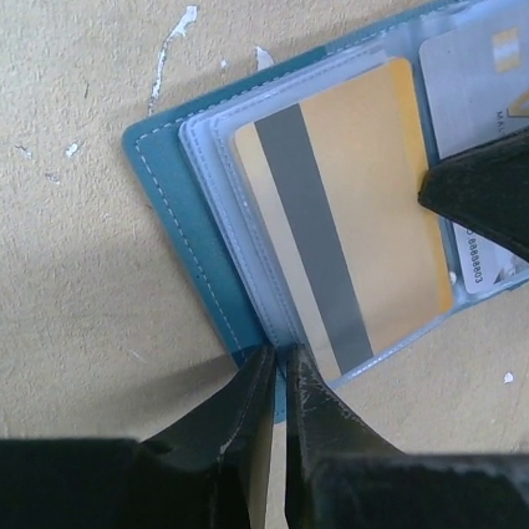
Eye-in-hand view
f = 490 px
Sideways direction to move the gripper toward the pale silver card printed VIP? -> Right.
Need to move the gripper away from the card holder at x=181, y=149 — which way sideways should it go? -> Right.
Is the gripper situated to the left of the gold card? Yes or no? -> Yes.
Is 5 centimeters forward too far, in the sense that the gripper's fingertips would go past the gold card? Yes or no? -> Yes.
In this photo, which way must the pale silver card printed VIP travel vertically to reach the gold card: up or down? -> Down.
